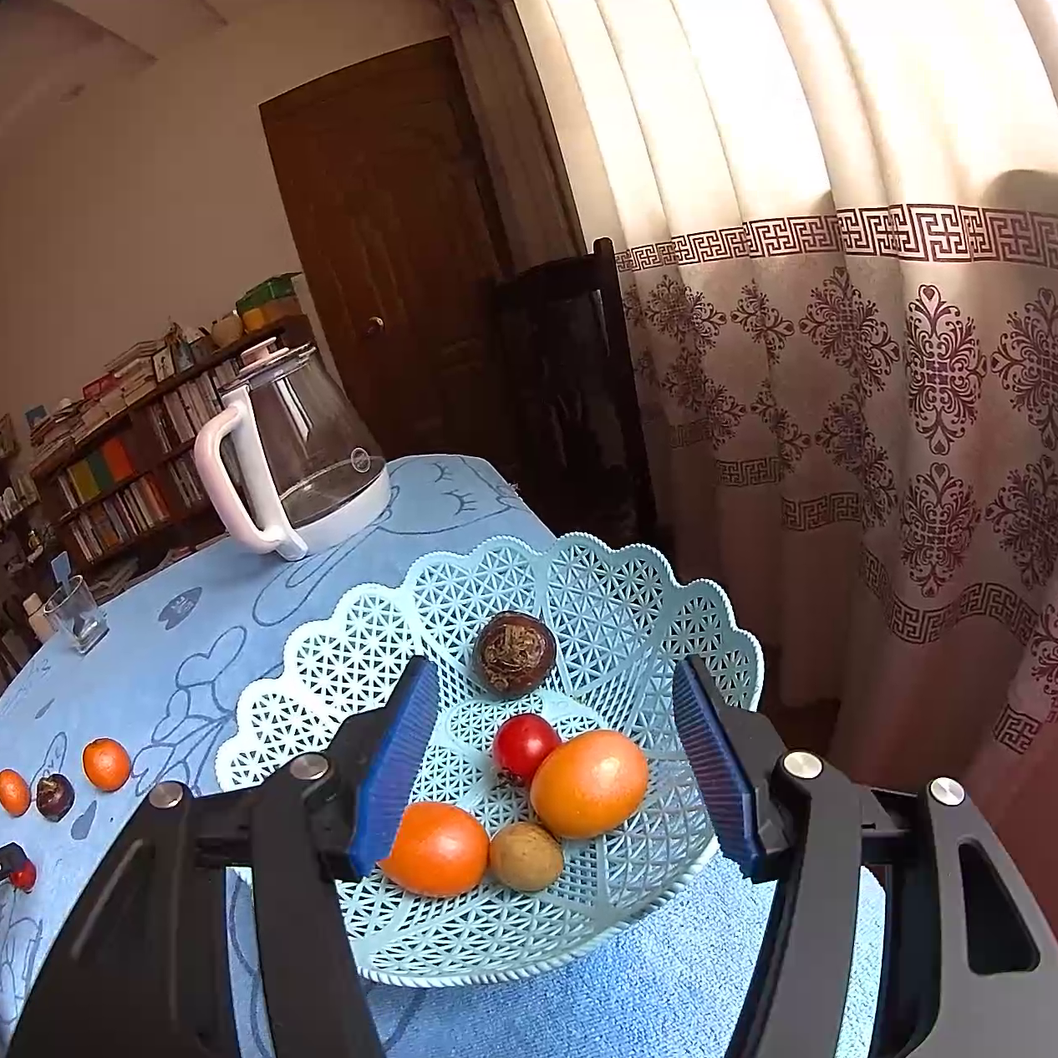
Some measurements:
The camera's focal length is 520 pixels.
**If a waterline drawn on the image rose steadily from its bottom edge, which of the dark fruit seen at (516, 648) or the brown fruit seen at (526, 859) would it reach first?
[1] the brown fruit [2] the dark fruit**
1

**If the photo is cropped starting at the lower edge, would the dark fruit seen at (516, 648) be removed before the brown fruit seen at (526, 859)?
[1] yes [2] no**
2

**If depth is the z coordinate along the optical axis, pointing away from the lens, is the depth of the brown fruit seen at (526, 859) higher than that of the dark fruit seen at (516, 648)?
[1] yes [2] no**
2

